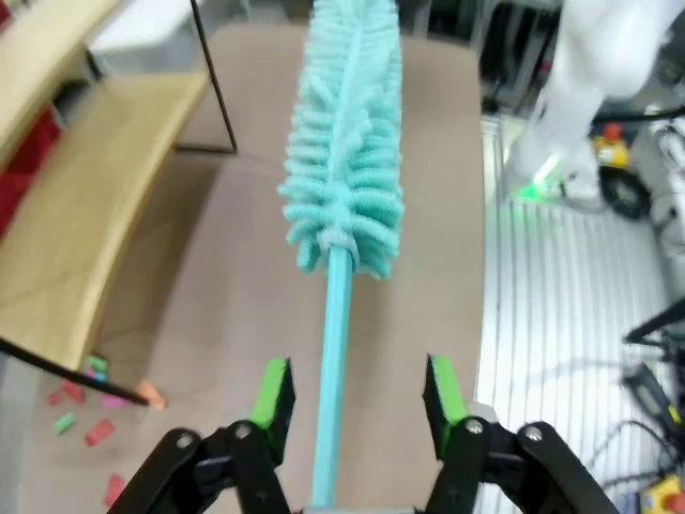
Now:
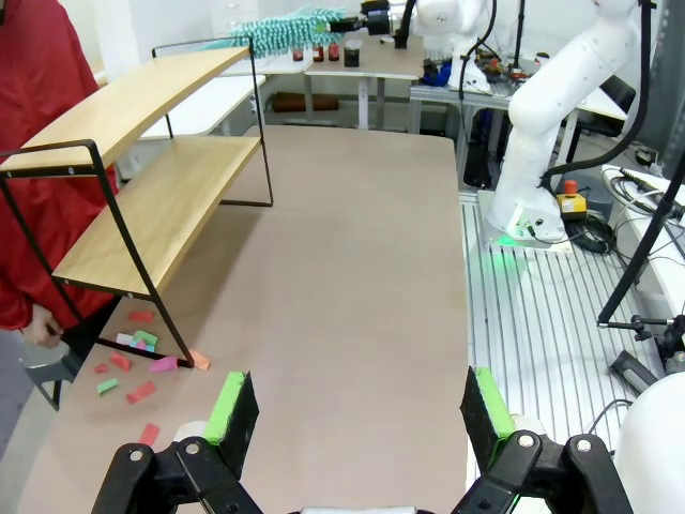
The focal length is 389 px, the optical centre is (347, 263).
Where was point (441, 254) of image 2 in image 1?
[455, 241]
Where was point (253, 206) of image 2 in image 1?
[212, 153]
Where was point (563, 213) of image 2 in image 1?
[600, 167]
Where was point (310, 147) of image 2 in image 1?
[292, 58]
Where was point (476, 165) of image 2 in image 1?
[491, 58]
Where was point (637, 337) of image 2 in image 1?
[660, 358]
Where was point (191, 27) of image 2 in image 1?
out of view
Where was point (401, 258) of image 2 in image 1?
[404, 246]
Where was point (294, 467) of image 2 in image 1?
out of view
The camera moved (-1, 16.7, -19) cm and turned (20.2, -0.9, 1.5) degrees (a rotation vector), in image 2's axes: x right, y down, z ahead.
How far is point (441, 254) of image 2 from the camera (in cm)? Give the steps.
Same point in image 1: (455, 241)
Lens distortion: small
With the camera's turn undone = (455, 241) rotated by (-20.2, 0.9, -1.5) degrees = (468, 379)
Disparity in y = 379 - 254 = 125 px
Pixels from centre = 379 - 263 = 116 px
Depth = (focal length * move down - pixels from centre * move ahead) / disparity = (389 * 16.7 - 116 * (-19)) / 125 = (6496.3 - (-2204)) / 125 = 8700.3 / 125 = 69.6 cm
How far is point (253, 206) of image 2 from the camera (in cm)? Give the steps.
Same point in image 1: (212, 153)
Lens distortion: too large to triangulate
Estimated depth ≈ 81.2 cm
